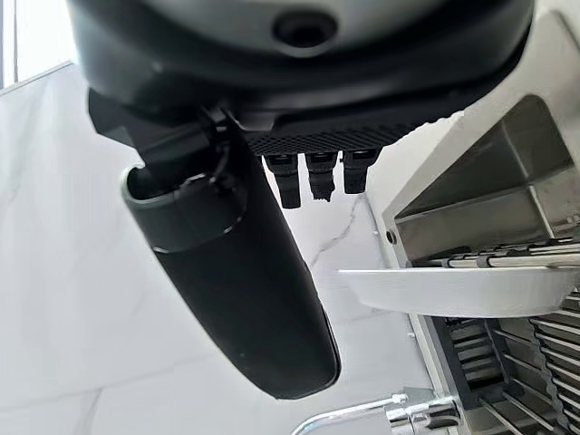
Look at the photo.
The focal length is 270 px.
(1) what depth is the spot at column 299, row 326 at
A: 12.5 centimetres B: 4.2 centimetres C: 7.2 centimetres D: 2.4 centimetres
Solution: C
(2) Find the depth of the spot at column 204, row 406.
A: 55.4 centimetres B: 80.5 centimetres C: 38.2 centimetres D: 116.8 centimetres
Solution: A
(3) What's the distance between the spot at column 299, row 326 and the spot at column 204, row 406?
A: 30.7 centimetres B: 61.3 centimetres
Solution: B
(4) What's the camera's distance to the spot at column 294, row 246?
A: 7.3 centimetres B: 4.4 centimetres
Solution: A
(5) Which object lies further away from the lens, the spot at column 107, row 213 or the spot at column 438, row 406?
A: the spot at column 438, row 406 B: the spot at column 107, row 213
Solution: B
(6) Report the depth value at the spot at column 38, row 298.
A: 65.6 centimetres B: 33.8 centimetres
Solution: A
(7) Depth of the spot at column 399, row 327 from the viewer?
A: 198.3 centimetres B: 385.5 centimetres C: 52.5 centimetres D: 102.0 centimetres
Solution: C
(8) What's the as-the-crow-flies distance from the spot at column 438, row 406 to the spot at column 399, row 327?
A: 16.2 centimetres B: 35.5 centimetres
Solution: A
